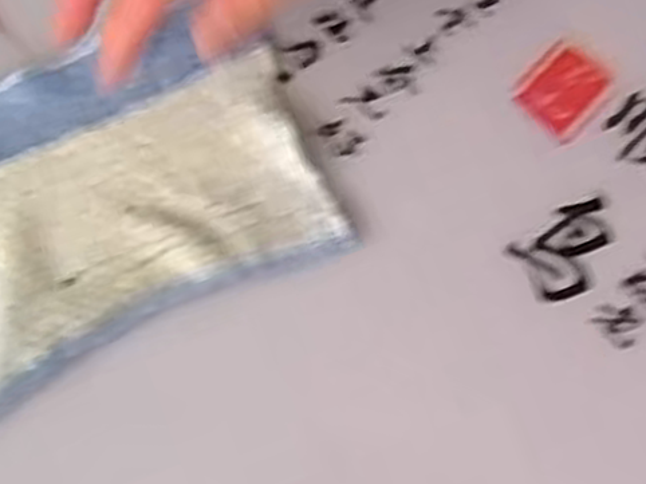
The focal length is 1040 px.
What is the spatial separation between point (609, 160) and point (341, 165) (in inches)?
4.39

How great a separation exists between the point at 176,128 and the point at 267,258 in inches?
2.72

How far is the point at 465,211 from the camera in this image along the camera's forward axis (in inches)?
16.85

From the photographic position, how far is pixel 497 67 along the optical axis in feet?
1.469

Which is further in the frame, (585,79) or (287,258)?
(585,79)

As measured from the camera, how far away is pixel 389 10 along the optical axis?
0.455m

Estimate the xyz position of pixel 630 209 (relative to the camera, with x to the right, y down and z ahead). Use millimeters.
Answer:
(125, -13, 428)

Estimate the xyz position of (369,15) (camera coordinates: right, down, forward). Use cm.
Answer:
(2.0, -10.0, 45.4)

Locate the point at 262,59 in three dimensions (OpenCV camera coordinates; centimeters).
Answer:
(-2.6, -7.7, 43.6)

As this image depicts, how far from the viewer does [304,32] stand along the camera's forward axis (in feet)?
1.474

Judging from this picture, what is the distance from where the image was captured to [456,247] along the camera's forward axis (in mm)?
424

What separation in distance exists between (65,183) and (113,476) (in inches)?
9.33

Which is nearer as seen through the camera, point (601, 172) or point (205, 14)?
point (205, 14)

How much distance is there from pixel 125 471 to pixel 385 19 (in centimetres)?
30.2

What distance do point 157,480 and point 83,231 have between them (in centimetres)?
23.5

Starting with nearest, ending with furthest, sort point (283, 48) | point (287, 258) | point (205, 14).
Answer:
point (205, 14)
point (287, 258)
point (283, 48)

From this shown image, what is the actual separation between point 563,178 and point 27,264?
8.61 inches

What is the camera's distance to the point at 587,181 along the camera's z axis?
43.3cm

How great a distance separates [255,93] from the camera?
1.413 ft

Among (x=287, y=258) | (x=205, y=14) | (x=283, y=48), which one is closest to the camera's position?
(x=205, y=14)

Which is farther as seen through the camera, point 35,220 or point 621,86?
point 621,86

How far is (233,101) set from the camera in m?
0.429

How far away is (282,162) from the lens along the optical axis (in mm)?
417
